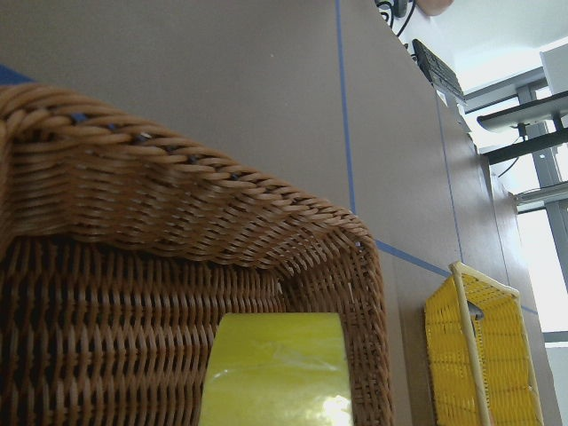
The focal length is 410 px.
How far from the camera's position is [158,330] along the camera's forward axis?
0.670 feet

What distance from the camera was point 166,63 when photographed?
0.869 ft

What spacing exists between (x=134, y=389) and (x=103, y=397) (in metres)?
0.01

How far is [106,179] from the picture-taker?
162 millimetres

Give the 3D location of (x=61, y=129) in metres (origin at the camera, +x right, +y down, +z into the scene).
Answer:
(-0.072, -0.028, 0.133)

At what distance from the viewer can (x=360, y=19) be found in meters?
0.58

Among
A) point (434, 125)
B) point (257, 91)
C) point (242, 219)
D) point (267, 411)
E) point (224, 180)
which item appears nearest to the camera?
point (267, 411)

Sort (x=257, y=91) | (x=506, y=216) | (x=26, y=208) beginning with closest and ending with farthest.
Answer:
(x=26, y=208)
(x=257, y=91)
(x=506, y=216)

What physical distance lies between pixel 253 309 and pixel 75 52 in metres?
0.17

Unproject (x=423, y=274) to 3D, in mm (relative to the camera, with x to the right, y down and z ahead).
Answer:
(189, 81, 557)

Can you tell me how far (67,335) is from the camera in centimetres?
17.1

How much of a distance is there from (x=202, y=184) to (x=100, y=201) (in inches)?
1.67

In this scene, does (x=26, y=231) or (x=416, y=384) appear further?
(x=416, y=384)

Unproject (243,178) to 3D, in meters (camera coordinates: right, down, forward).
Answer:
(-0.019, -0.017, 0.195)

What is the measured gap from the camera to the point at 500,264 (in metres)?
1.00

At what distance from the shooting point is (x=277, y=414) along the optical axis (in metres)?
0.13

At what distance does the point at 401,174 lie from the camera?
22.66 inches

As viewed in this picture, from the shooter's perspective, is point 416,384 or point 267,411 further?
point 416,384

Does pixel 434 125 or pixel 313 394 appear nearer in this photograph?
pixel 313 394

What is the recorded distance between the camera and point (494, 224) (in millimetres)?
1055

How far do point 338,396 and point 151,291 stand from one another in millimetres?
112

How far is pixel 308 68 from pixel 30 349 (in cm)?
35.1

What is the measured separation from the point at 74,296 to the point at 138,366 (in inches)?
1.74
